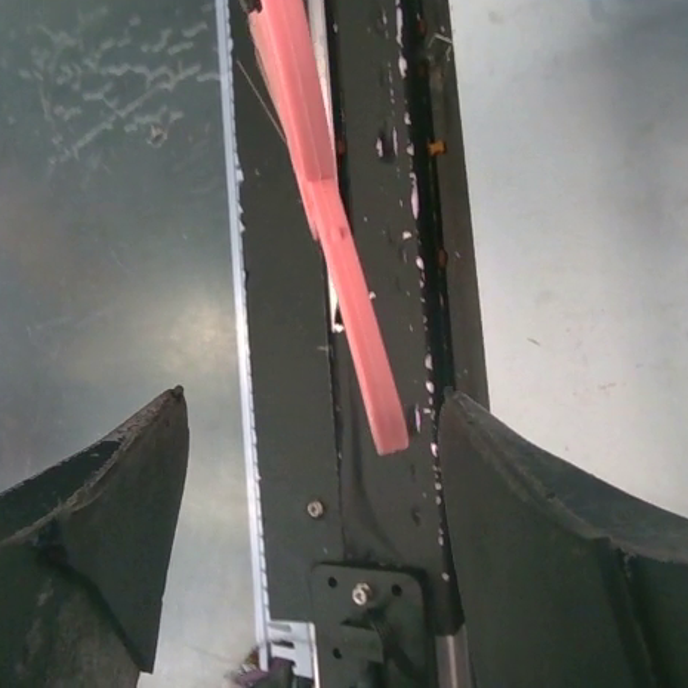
Along the gripper's pointing direction, the pink brush lies ahead of the fingertips by 2.5 inches.
